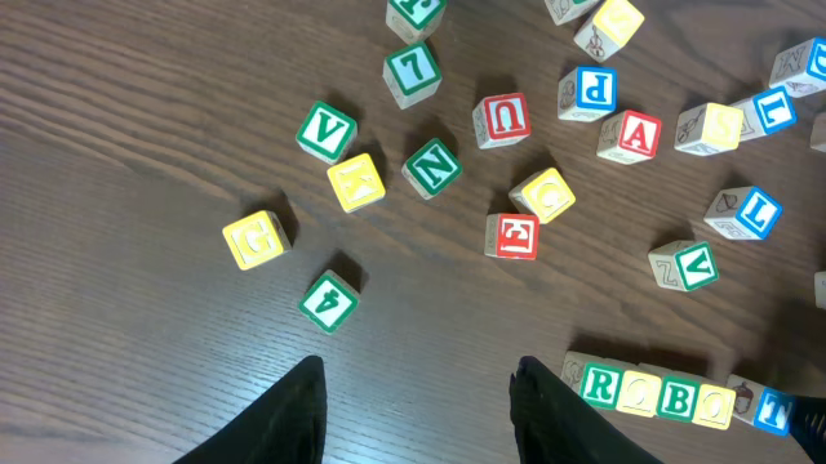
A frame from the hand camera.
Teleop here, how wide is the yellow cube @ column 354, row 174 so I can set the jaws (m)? 0.029 m
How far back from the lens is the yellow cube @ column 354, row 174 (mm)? 275 mm
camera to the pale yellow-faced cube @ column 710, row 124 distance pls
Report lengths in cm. 30.6 cm
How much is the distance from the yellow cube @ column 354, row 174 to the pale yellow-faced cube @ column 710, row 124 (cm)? 26.2 cm
